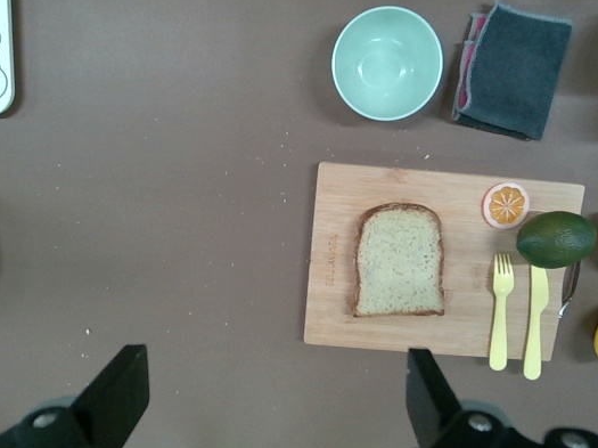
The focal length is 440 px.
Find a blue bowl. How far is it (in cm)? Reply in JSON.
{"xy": [387, 53], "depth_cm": 51.3}
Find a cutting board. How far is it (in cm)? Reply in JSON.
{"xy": [349, 189], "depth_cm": 54.3}
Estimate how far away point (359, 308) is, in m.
0.549
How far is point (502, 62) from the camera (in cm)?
50.8
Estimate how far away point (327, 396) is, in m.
0.605
